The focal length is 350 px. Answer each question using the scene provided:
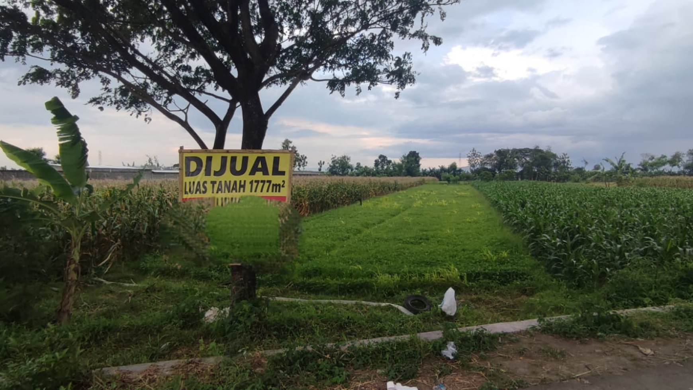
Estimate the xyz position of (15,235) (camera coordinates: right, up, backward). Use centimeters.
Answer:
(-319, -39, -335)

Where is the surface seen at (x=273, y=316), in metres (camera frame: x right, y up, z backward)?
(-0.75, -1.25, -3.58)

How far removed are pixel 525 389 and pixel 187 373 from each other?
2473 millimetres

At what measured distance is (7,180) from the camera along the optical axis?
9.83 meters

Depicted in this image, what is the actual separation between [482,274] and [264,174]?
13.6 feet

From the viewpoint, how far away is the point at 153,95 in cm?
596

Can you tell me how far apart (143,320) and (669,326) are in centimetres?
542

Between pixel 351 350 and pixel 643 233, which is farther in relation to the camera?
pixel 643 233

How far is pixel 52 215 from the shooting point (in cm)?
373

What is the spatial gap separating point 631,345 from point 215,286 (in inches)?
205

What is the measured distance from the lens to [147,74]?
469 centimetres

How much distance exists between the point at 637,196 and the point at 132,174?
2312 centimetres

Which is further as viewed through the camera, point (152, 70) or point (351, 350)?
point (152, 70)

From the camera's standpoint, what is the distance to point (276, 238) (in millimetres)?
2908

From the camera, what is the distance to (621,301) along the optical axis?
4.41 m

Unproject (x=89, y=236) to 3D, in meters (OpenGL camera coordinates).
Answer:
(-4.43, -0.71, -5.98)

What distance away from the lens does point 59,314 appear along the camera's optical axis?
11.0 feet

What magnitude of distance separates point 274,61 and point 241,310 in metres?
3.31

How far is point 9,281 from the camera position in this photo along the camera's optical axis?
11.0 feet

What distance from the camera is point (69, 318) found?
3.41 m

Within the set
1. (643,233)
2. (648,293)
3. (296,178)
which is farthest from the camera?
(296,178)

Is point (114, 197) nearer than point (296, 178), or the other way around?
point (114, 197)

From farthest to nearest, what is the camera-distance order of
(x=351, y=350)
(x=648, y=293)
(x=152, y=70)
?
(x=152, y=70) > (x=648, y=293) > (x=351, y=350)
